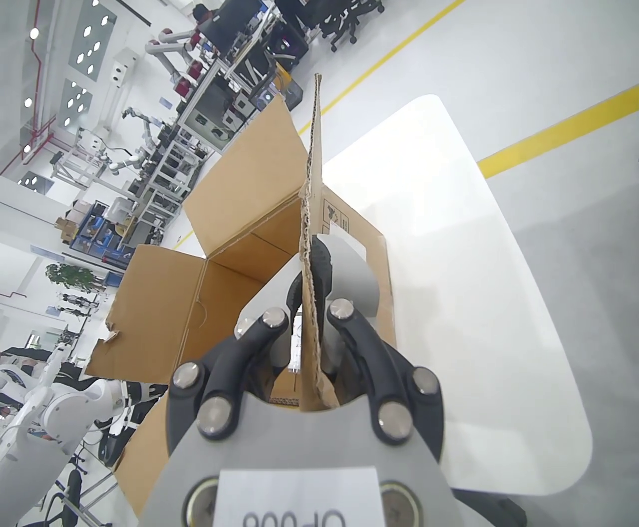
**If I drew a straight line from pixel (63, 81) to pixel (451, 129), how long would it be?
Options: 9.50 meters | 6.50 meters | 13.89 meters**
6.50 meters

**Find the distance between pixel (63, 81) and the camera.
Options: 7.25 meters | 13.65 meters | 3.85 meters**
3.85 meters

**Of pixel (451, 129) and pixel (91, 295), which has the smaller depth?
Options: pixel (91, 295) | pixel (451, 129)**
pixel (451, 129)

**What's the camera's distance to pixel (119, 199)?
Options: 3.98 meters | 6.85 meters**
3.98 meters

